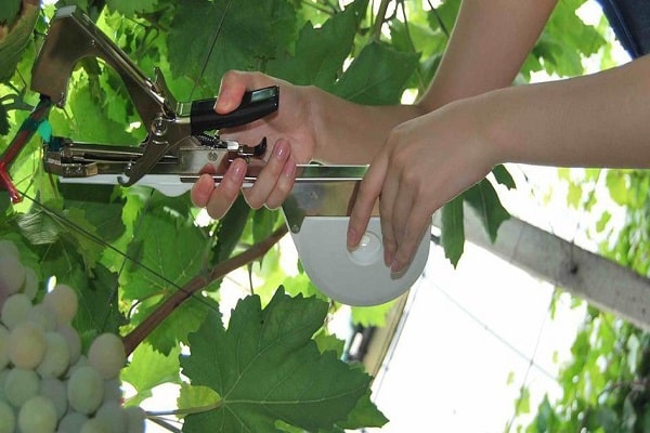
Width of the black rubber grip at (238, 115) please.
Options: 4.9 cm | 0.6 cm | 1.2 cm | 2.4 cm
2.4 cm

Figure out the length of the vine tying tool at (200, 149).
Options: 17.2 cm | 30.5 cm | 54.4 cm | 9.6 cm
30.5 cm

the unripe grape at (26, 345), width
Options: 8.9 cm | 2.1 cm | 1.0 cm | 4.3 cm
2.1 cm

